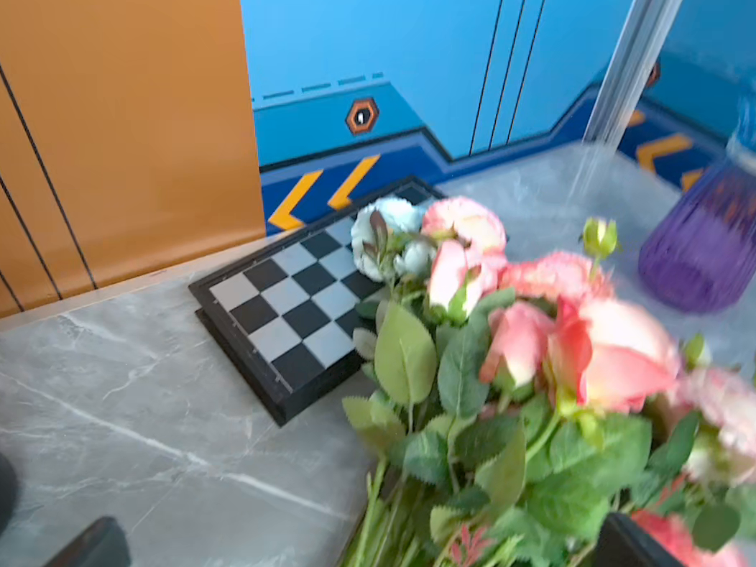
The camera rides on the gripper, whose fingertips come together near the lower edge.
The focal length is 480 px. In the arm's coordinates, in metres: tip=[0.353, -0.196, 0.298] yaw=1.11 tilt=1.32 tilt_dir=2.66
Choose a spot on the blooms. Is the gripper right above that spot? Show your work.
Blooms: pixel (608, 351)
Where the gripper would land: below the image
Error right in the image: about 0.140 m
Error up in the image: about 0.129 m
Image right, in the arm's axes = (cos(yaw), sin(yaw)) = (cos(1.11), sin(1.11)) = (0.445, 0.896)
Image up, in the arm's axes = (-sin(yaw), cos(yaw)) = (-0.896, 0.445)
Move = error right * image right + error up * image up = 0.140 * (0.445, 0.896) + 0.129 * (-0.896, 0.445) = (-0.053, 0.183) m
Target = tip + move = (0.353, -0.196) + (-0.053, 0.183) = (0.300, -0.013) m
Distance to move = sqrt((-0.053)^2 + 0.183^2) = 0.191 m
Lined up (within 0.02 m)? 0.191 >= 0.02, so no
